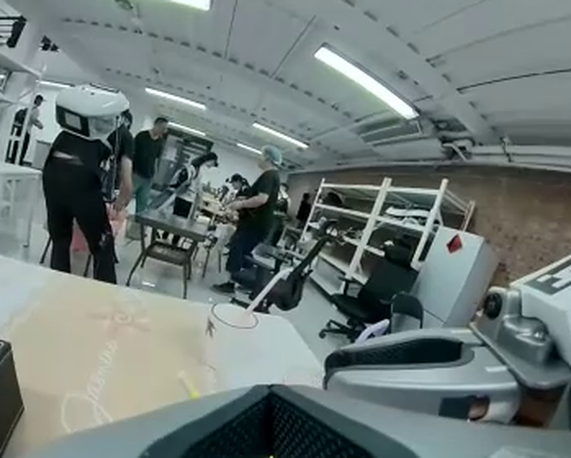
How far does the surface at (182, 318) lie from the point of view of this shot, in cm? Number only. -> 46.0
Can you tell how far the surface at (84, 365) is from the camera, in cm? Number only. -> 23.5
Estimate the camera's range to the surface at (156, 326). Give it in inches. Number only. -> 15.6
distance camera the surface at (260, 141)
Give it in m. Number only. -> 5.575
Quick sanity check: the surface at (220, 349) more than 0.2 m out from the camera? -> yes
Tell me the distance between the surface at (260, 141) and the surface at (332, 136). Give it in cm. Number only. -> 165.2
